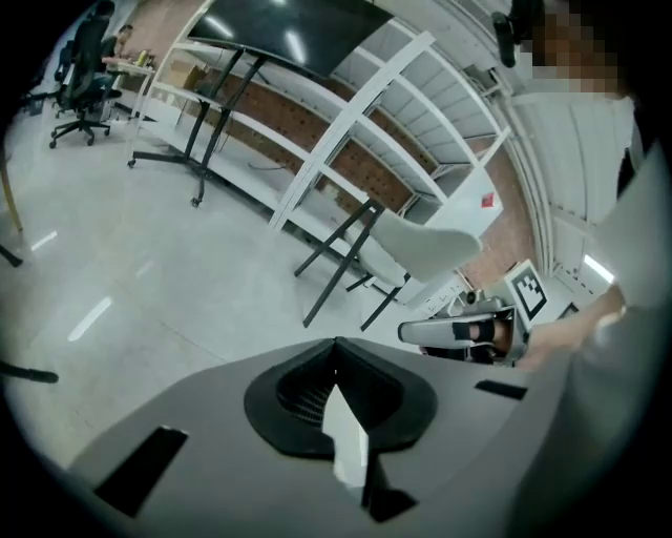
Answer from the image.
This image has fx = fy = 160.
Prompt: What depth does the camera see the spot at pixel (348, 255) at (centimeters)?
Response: roughly 62 cm

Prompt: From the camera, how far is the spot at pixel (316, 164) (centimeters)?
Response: roughly 95 cm

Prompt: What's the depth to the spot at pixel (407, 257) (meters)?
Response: roughly 0.52 m

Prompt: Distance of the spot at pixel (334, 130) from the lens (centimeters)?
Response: roughly 83 cm

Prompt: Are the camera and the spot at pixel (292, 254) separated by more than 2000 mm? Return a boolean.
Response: false

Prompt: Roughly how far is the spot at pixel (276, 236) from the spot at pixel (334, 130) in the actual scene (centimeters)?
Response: roughly 83 cm

